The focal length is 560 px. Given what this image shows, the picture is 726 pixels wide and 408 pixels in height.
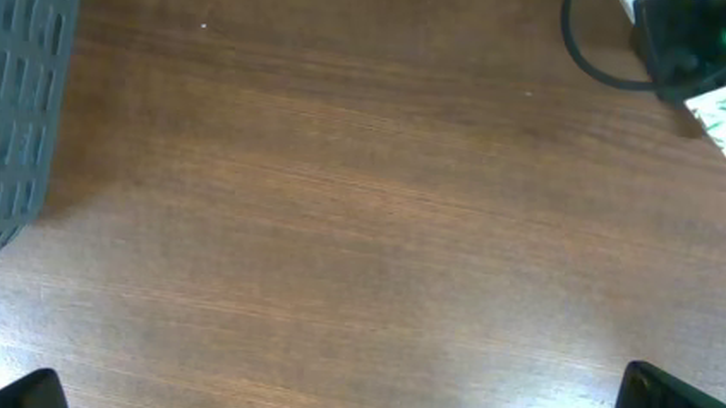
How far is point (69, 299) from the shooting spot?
413 millimetres

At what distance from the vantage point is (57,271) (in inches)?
16.20

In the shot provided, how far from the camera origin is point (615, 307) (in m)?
0.441

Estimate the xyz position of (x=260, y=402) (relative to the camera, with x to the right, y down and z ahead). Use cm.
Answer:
(-7.9, 15.2, 42.7)

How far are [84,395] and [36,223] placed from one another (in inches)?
5.33

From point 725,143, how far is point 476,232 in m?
0.201

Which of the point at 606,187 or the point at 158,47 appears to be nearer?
the point at 158,47

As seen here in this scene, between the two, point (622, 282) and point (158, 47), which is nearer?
point (158, 47)

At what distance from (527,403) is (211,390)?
0.246 metres

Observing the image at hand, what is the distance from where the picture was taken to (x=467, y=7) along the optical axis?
0.421m

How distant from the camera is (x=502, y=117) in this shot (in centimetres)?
42.7

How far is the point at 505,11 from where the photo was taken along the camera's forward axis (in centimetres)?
42.3

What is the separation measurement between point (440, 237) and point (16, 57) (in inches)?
11.93

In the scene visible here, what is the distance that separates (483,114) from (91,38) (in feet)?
0.977

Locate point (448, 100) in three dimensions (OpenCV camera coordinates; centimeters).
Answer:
(6.5, -7.9, 42.4)

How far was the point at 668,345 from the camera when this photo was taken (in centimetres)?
44.5

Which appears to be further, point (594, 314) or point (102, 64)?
point (594, 314)

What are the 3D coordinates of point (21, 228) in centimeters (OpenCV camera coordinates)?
(-24.4, 1.8, 38.9)

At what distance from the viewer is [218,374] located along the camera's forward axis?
1.390ft

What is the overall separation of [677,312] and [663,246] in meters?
0.055

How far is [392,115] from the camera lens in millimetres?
422
